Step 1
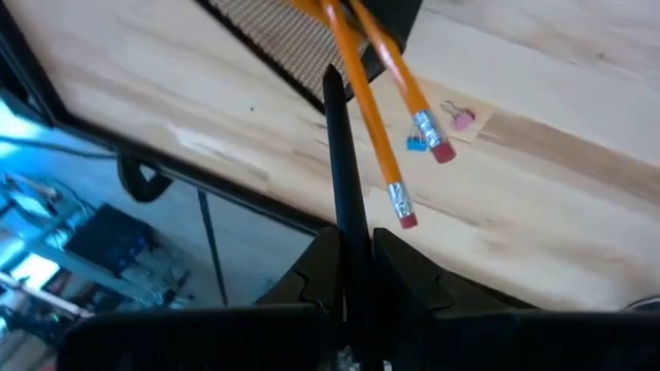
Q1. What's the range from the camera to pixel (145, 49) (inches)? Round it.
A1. 12 inches.

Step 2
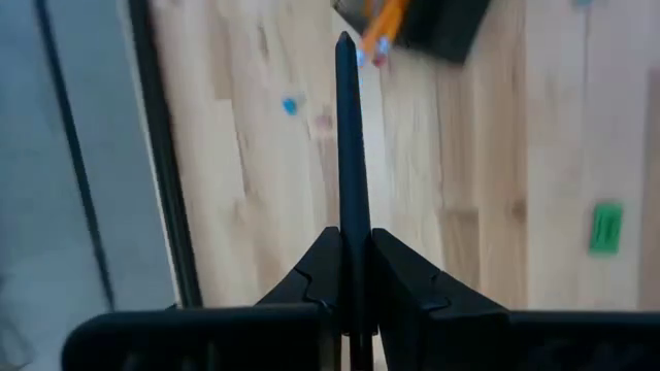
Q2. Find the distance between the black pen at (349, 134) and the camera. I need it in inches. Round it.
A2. 4 inches.

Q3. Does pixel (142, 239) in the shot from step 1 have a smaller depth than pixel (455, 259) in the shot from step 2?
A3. No.

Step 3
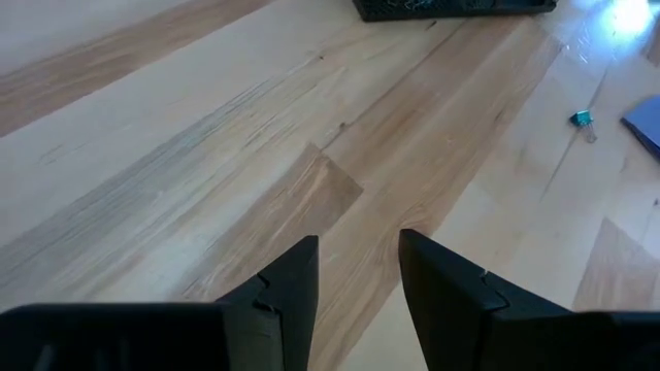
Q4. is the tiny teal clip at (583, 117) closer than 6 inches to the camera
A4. No.

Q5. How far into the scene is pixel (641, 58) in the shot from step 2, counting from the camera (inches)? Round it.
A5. 11 inches.

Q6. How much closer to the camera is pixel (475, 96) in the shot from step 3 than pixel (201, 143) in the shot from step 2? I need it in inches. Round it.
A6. 7 inches.

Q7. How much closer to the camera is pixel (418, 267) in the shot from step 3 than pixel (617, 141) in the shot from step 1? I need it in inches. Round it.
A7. 5 inches.

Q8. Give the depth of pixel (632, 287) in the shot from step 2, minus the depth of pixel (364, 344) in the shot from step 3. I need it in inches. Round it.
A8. 6 inches.

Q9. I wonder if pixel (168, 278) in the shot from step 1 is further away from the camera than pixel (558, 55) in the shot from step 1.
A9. Yes.

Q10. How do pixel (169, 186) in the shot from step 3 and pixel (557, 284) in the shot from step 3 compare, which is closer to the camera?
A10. Pixel (169, 186) in the shot from step 3.

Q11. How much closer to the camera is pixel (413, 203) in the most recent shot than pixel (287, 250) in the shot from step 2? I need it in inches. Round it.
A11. 9 inches.

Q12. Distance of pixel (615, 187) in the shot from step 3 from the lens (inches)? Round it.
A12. 9 inches.

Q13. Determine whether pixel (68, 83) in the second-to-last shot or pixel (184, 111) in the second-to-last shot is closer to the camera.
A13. Pixel (184, 111) in the second-to-last shot.

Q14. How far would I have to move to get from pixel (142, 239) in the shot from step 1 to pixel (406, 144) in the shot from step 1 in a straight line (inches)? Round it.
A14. 131 inches.

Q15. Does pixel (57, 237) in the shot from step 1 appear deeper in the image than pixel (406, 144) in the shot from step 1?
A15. Yes.

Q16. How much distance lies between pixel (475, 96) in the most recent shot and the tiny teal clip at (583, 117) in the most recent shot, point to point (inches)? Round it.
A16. 4 inches.

